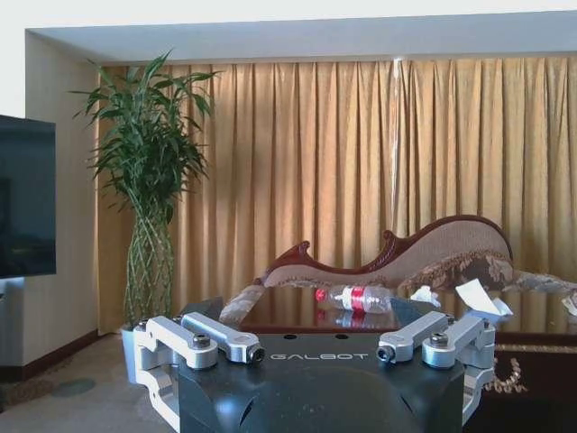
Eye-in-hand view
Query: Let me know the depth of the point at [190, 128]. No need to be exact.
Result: 10ft
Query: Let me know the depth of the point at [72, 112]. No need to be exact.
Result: 9ft
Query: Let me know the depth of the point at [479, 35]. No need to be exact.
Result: 8ft
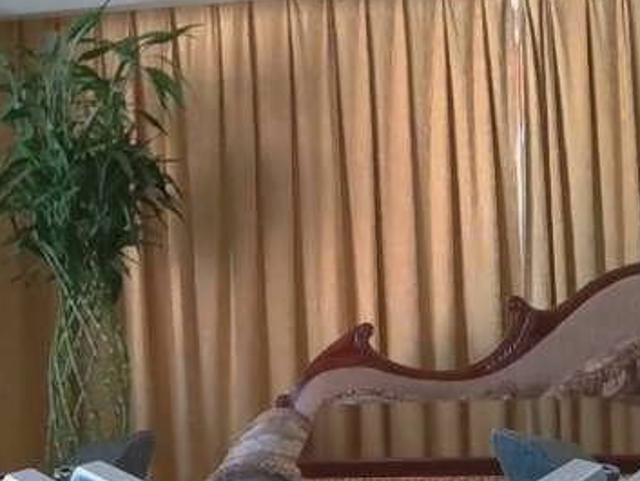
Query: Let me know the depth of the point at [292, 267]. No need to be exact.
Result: 11ft
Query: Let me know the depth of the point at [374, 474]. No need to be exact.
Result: 4ft
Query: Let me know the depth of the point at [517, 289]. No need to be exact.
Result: 10ft
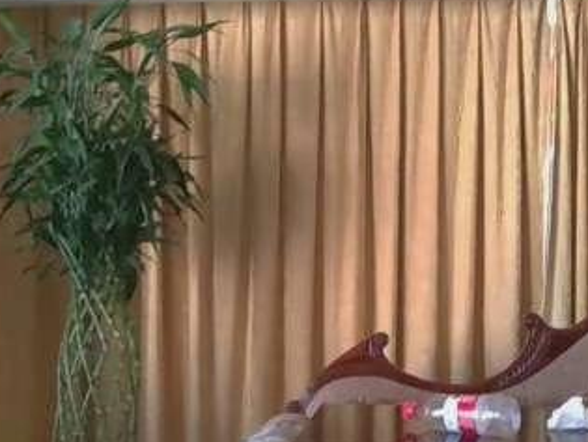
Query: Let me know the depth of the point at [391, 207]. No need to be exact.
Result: 11ft
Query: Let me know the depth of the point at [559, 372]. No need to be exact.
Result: 8ft
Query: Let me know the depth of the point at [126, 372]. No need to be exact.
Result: 9ft
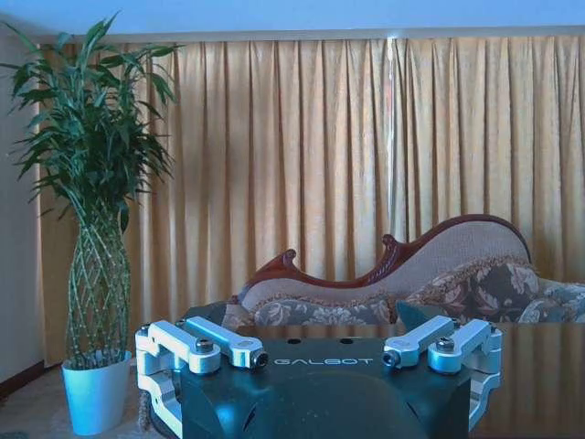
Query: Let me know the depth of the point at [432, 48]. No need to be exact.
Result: 9ft
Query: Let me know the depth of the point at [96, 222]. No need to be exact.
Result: 6ft
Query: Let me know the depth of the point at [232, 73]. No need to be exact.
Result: 8ft
